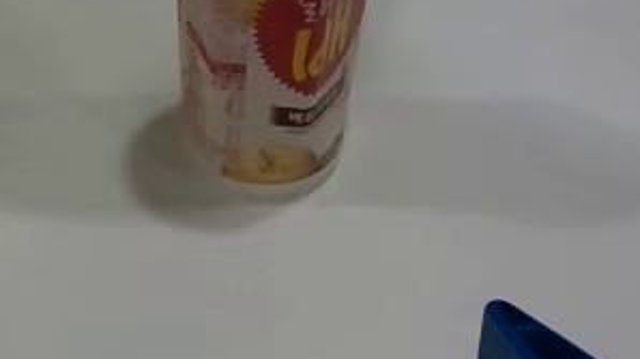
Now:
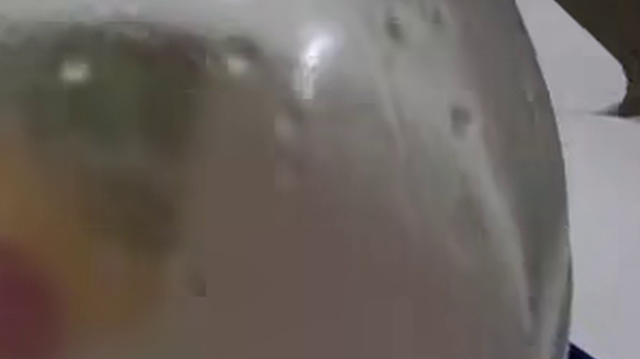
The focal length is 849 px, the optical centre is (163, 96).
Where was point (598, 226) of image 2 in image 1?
out of view
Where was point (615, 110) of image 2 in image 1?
out of view
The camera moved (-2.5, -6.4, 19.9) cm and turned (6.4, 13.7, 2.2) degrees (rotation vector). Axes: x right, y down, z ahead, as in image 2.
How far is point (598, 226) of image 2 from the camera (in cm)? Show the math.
Match in image 1: out of view, so can't triangulate
Estimated depth ≈ 28.6 cm
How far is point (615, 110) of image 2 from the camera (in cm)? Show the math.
Match in image 1: out of view, so can't triangulate
Estimated depth ≈ 34.8 cm
